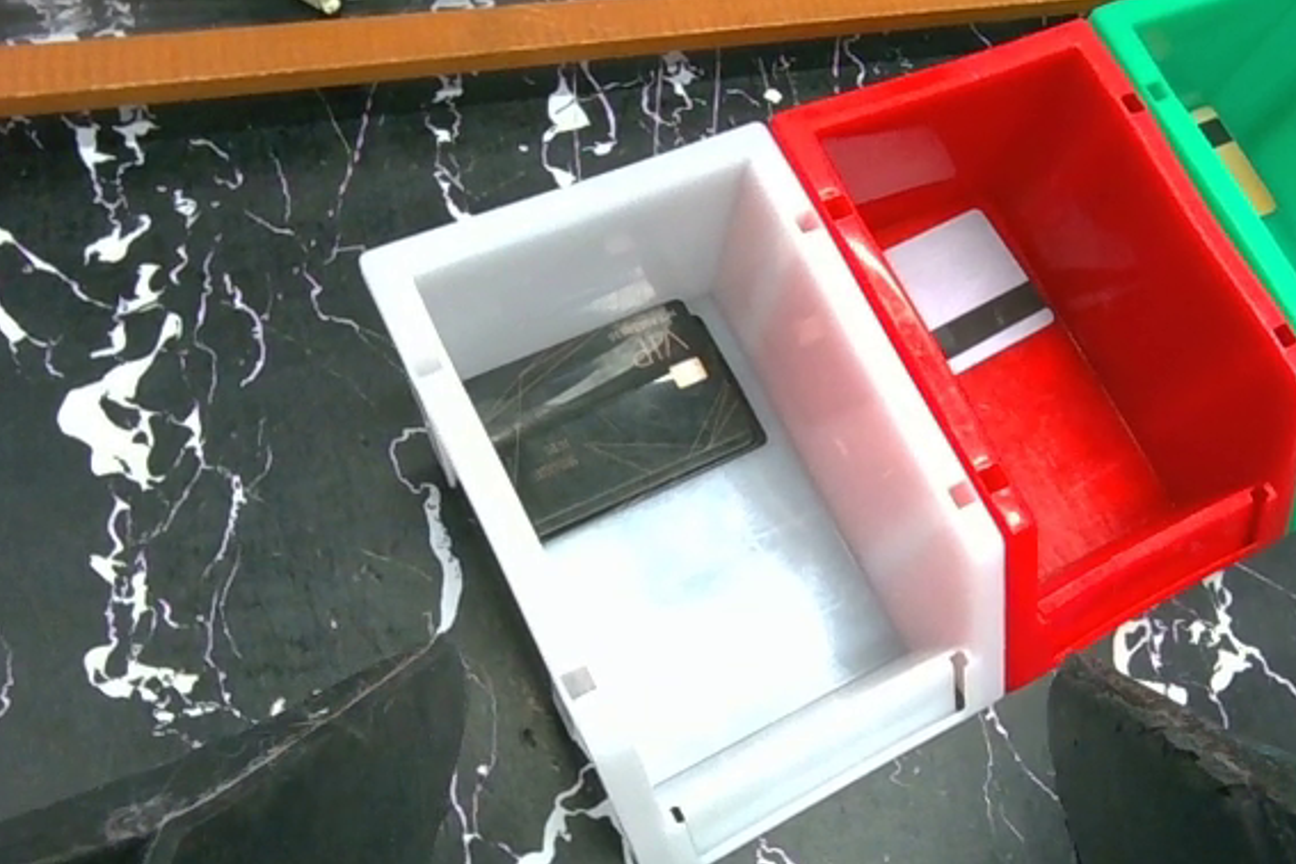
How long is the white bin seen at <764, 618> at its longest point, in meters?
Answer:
0.182 meters
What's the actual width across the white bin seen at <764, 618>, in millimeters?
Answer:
119 millimeters
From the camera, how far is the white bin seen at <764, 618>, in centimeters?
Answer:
32.6 centimeters
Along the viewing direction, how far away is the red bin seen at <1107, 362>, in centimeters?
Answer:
36.5 centimeters
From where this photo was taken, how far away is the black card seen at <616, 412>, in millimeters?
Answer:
329 millimeters
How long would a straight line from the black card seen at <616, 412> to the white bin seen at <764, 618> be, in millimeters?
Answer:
84 millimeters
